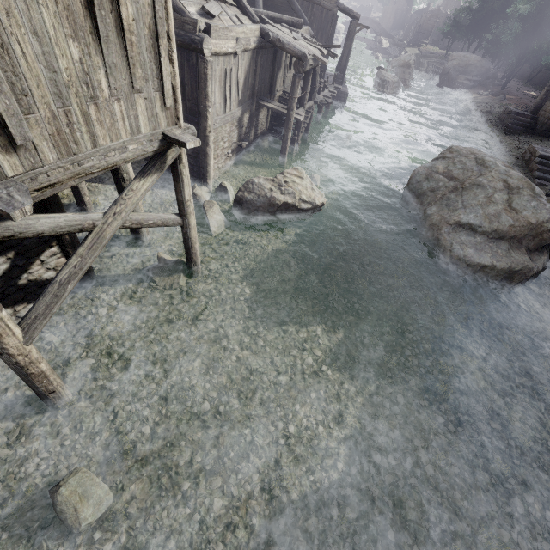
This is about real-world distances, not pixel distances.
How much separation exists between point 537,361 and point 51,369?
13.6m

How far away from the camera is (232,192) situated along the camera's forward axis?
12.6 meters

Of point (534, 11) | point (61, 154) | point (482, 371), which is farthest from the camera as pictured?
point (534, 11)

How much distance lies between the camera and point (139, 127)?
17.2ft

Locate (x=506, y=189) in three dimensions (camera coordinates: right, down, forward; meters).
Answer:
(9.89, -3.65, 11.74)

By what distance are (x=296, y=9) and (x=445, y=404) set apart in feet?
78.7

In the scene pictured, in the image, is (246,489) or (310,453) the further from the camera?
(310,453)

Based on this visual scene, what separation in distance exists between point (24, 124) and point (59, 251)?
4437 millimetres

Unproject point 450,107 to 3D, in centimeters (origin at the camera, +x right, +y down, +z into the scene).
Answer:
(2191, -2084, 3428)

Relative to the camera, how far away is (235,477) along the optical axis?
18.8 feet

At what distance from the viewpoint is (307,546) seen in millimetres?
5215

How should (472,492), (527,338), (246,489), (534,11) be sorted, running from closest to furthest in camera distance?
(246,489), (472,492), (527,338), (534,11)

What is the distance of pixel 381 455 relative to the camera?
6.51 meters

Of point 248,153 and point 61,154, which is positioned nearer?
point 61,154

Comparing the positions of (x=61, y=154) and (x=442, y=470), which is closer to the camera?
(x=61, y=154)

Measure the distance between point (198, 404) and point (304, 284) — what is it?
530 cm

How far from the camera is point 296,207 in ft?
37.9

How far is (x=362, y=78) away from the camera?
3962cm

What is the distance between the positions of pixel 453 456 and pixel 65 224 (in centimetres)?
976

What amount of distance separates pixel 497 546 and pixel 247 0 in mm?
28575

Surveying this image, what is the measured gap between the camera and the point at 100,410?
20.1 feet

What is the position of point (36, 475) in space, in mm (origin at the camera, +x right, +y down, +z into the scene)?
(-4478, 3768, 5164)

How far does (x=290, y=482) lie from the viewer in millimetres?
5781
